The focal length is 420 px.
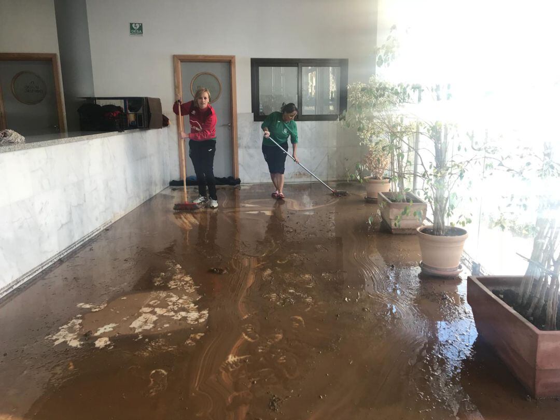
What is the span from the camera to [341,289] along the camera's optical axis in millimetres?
3002

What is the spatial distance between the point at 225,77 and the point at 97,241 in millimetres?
4030

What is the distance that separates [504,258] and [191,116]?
388 cm

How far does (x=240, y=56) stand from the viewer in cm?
705

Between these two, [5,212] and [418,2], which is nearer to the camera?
[5,212]

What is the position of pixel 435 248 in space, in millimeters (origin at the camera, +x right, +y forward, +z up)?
(1144, 3129, -285)

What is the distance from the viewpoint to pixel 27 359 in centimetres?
218

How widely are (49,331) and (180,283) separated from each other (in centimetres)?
92

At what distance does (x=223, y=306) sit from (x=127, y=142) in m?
3.39

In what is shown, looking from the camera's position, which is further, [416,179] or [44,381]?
[416,179]

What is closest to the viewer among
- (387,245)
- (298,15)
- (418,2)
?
(387,245)

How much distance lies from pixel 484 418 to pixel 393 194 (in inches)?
123

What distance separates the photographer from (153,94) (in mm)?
7023

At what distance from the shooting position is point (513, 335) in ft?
6.34

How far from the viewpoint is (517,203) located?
6.86 feet

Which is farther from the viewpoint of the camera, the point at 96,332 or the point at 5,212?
the point at 5,212

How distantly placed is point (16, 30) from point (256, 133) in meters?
4.05

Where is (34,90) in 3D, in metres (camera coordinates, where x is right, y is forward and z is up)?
(-3.98, 6.89, 1.94)

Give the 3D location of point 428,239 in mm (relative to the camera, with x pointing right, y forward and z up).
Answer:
(1098, 3139, -220)

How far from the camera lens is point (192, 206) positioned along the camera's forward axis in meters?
5.45

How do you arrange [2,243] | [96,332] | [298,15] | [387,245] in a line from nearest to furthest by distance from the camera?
1. [96,332]
2. [2,243]
3. [387,245]
4. [298,15]

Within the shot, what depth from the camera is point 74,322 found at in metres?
2.56

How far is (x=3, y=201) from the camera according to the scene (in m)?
2.92
